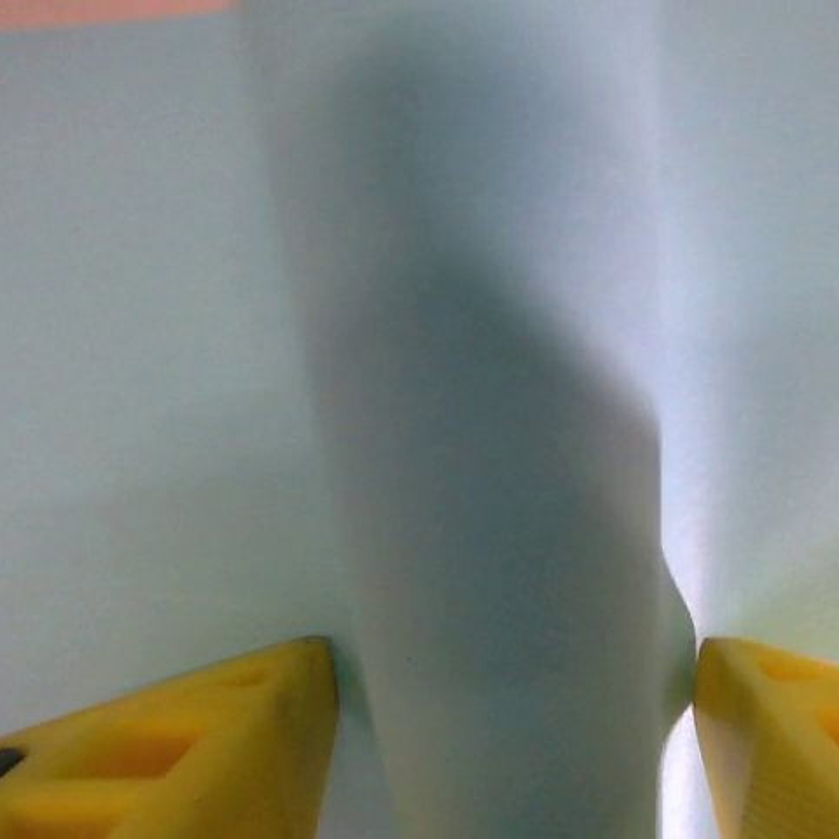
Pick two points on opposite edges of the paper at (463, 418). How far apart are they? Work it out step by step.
Actual size ≈ 3.9 cm
Endpoints: (318, 428), (651, 406)
Apparent size = sqrt((651 - 318)^2 + (428 - 406)^2) = 334 px
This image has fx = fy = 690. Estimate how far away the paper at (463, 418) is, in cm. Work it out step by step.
Depth = focal length * actual size / apparent size = 690 * 3.9 / 334 = 8.1 cm
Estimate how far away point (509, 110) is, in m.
0.067
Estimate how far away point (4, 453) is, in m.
0.085
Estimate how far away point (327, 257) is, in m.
0.072
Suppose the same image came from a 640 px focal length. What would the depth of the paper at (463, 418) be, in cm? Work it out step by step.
Depth = focal length * actual size / apparent size = 640 * 3.9 / 334 = 7.5 cm
